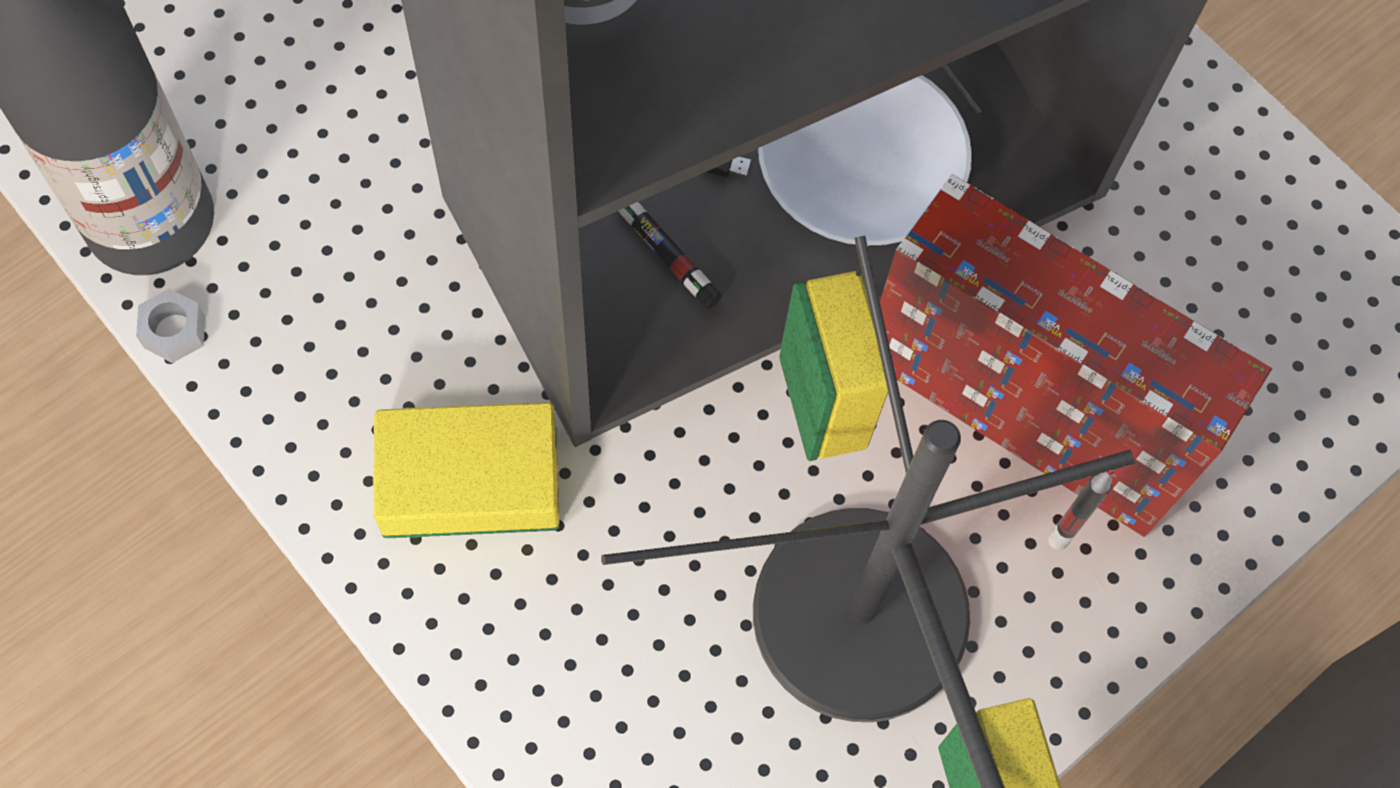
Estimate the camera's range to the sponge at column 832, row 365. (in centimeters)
~89.7 cm.
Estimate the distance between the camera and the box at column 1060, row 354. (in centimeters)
~101.7 cm.
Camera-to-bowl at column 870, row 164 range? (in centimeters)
~122.2 cm.
